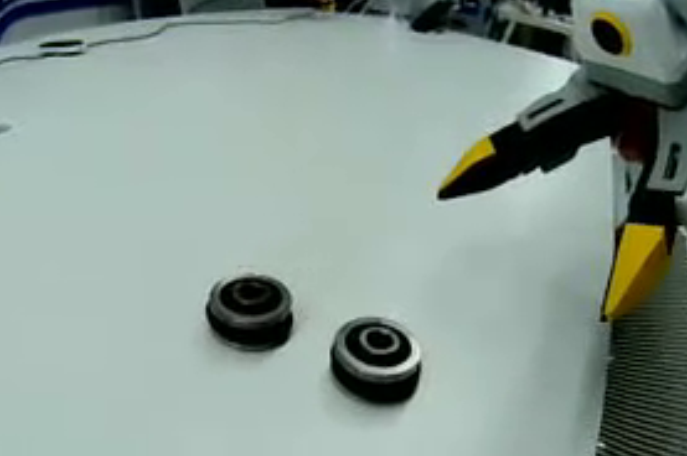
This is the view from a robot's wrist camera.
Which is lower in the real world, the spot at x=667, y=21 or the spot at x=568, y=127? The spot at x=568, y=127
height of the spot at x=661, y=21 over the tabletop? 0.184m
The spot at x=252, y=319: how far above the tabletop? 0.017m
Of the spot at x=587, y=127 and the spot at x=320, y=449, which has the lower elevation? The spot at x=320, y=449
